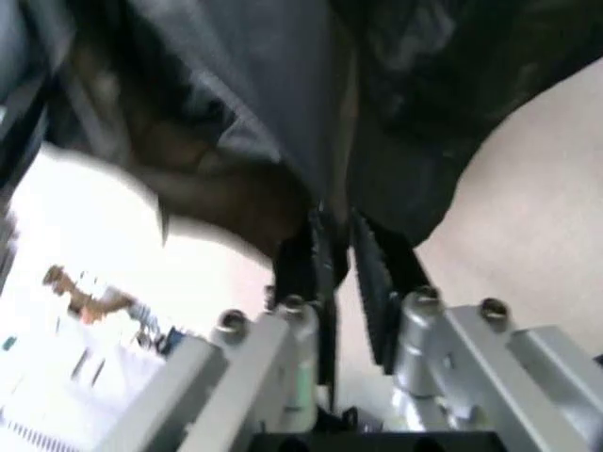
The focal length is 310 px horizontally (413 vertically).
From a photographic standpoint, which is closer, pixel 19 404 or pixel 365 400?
pixel 365 400

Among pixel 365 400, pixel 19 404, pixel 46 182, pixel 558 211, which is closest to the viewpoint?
pixel 558 211

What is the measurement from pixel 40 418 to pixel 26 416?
3.4 cm

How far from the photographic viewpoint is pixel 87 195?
1.491 feet

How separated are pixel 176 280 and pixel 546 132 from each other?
51.8 centimetres

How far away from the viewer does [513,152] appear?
0.962 ft

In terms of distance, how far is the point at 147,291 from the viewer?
1.844 feet

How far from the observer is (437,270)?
391mm

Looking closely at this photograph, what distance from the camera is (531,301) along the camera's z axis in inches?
15.28

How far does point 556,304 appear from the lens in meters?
0.38

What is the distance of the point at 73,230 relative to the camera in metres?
0.51

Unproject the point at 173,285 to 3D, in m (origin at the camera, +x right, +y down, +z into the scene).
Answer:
(-0.220, 0.078, 0.535)

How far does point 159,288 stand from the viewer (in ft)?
1.80

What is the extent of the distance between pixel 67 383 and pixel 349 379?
0.91 meters

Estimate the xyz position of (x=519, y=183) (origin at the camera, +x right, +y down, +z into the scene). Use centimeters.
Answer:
(22.2, -3.2, 30.8)

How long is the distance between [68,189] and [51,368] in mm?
767

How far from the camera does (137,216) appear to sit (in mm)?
457

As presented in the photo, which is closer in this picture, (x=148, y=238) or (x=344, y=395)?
(x=148, y=238)

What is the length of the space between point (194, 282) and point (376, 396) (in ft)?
1.26

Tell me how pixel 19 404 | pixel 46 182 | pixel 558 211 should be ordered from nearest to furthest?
pixel 558 211 < pixel 46 182 < pixel 19 404

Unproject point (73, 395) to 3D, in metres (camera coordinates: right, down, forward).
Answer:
(-0.702, 0.397, 0.942)

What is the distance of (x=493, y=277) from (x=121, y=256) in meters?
0.56

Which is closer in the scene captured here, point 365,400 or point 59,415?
point 365,400
